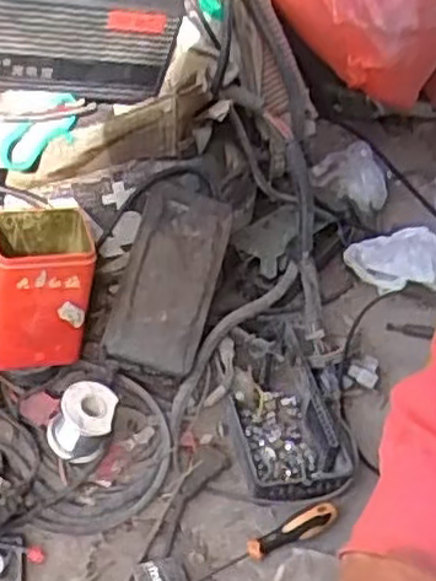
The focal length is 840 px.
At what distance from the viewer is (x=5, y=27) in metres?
0.710

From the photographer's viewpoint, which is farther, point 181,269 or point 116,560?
point 181,269

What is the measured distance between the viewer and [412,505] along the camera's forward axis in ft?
1.172

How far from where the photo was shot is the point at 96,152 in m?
0.805

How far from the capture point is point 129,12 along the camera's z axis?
28.93 inches

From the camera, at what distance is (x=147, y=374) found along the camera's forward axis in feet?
2.662

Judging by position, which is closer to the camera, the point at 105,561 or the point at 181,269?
the point at 105,561

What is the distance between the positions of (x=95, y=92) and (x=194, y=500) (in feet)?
1.262

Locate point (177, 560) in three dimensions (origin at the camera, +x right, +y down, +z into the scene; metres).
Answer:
(-0.033, 0.225, 0.679)

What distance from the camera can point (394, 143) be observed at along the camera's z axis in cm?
124.0

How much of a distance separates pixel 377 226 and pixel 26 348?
1.560 ft

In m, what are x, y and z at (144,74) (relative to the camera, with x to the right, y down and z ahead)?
(-0.068, -0.194, 0.783)

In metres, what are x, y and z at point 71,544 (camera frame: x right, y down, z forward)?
(-0.123, 0.215, 0.684)

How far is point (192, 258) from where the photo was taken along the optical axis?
838mm

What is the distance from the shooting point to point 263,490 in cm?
72.6

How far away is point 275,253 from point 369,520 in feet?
1.996

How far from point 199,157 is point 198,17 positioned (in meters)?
0.137

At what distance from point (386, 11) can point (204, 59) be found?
176 mm

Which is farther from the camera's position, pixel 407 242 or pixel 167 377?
pixel 407 242

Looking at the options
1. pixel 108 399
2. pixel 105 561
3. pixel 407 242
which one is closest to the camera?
pixel 105 561

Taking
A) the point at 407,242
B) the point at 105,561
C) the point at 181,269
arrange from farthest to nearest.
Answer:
the point at 407,242, the point at 181,269, the point at 105,561

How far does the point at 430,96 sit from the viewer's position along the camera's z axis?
1.129m

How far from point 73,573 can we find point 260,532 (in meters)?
0.167
